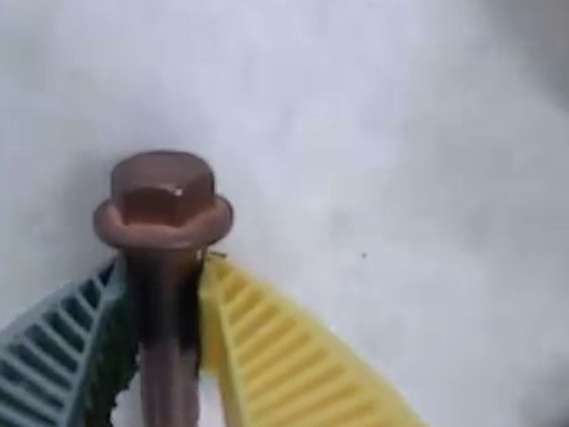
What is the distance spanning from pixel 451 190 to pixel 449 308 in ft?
0.07

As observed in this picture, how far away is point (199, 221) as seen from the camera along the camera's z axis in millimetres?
112

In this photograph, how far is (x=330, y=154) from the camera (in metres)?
0.13

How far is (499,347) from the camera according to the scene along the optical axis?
5.43 inches

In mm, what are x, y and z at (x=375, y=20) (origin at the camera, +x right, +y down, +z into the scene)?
(15, -31, 121)

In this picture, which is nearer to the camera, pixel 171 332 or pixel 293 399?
pixel 293 399

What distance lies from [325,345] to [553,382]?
0.06 metres

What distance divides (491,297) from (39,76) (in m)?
0.08

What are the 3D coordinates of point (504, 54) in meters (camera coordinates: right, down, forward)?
(0.035, -0.026, 0.124)

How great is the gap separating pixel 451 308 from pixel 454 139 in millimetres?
29

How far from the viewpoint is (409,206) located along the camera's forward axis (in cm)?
13.0

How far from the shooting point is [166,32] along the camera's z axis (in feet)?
0.39

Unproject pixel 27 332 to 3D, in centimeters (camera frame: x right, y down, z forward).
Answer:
(-3.5, 1.6, 10.2)

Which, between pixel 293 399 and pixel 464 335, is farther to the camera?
pixel 464 335

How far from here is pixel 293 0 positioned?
0.390 feet

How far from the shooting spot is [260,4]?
11.8 centimetres

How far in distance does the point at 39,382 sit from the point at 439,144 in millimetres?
73

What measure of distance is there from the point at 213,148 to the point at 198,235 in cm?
1.9

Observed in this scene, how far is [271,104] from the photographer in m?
0.12

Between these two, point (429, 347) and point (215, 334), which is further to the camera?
point (429, 347)

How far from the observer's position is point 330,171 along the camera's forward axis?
127 mm
